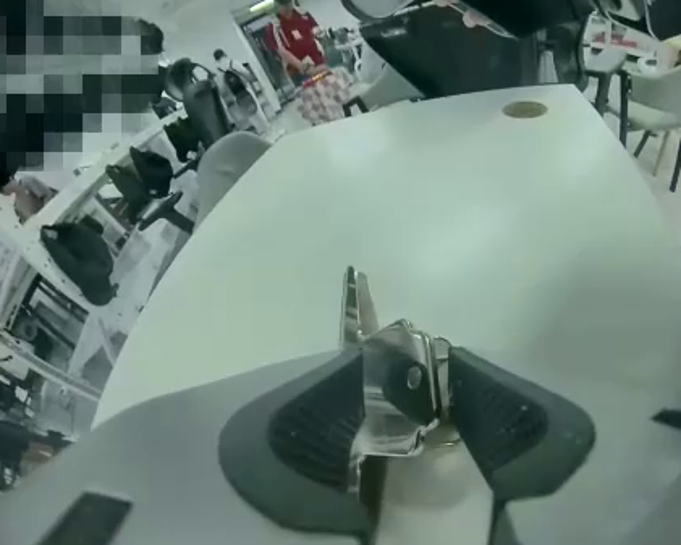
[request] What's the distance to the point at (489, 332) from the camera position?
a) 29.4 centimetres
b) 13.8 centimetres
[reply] b
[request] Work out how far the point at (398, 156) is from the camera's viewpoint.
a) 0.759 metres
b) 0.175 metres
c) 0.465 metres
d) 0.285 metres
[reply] d
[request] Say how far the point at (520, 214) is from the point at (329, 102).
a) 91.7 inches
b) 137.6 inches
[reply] a
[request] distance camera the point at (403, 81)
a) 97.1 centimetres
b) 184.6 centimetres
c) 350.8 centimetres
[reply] a
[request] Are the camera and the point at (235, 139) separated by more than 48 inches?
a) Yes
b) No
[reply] b
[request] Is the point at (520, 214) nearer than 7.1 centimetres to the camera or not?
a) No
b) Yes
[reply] a
